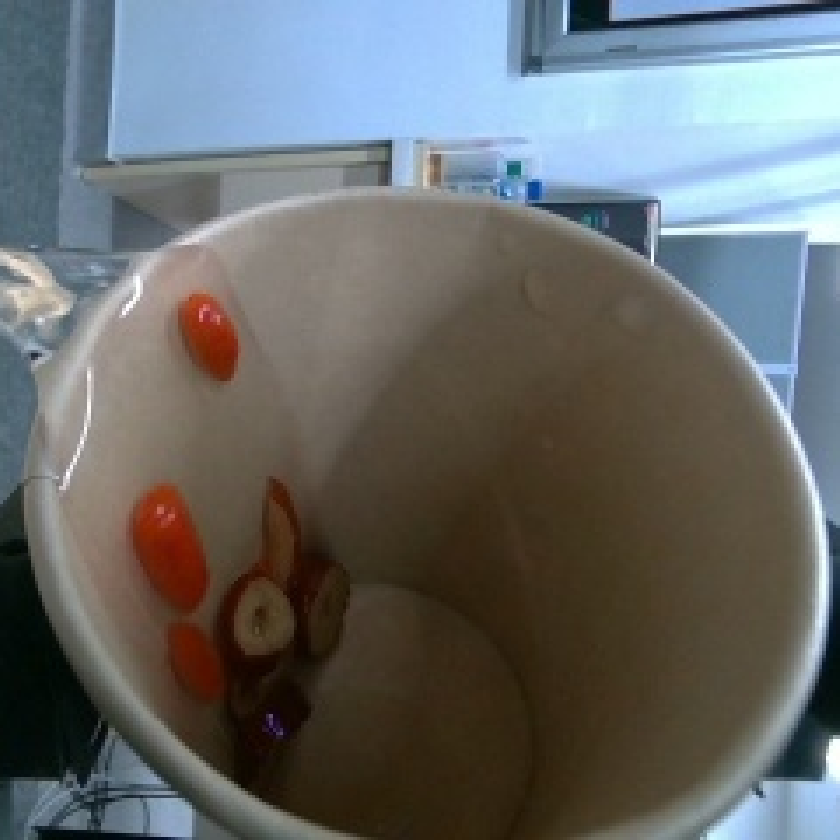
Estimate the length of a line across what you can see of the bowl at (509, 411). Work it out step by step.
Actual span ≈ 7.3 cm
Edges: (29, 512), (820, 512)
Span in pixels = 820 - 29 = 791 px
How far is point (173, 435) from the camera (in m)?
0.092
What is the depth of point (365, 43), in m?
1.433
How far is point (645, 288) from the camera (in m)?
0.090
